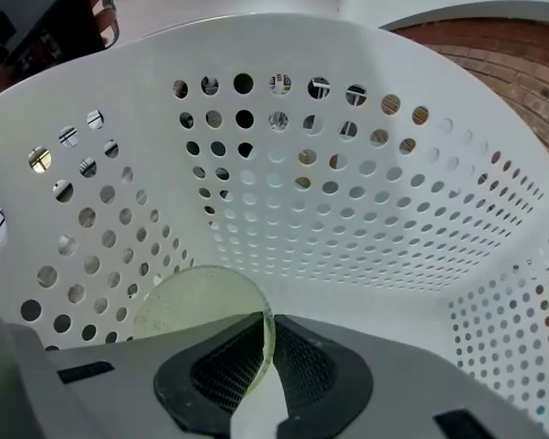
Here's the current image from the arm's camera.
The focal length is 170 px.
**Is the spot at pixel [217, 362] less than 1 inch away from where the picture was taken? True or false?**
false

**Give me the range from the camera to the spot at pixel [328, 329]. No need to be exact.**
3 inches

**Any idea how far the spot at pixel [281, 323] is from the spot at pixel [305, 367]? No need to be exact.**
1 inch

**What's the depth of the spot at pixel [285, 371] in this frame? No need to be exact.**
3 inches

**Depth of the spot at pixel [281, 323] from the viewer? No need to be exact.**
4 inches

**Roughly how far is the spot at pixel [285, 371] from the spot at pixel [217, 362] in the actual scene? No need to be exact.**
2 inches

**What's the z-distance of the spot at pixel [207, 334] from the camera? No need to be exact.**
3 inches

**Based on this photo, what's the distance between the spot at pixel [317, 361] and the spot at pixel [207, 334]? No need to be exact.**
2 inches

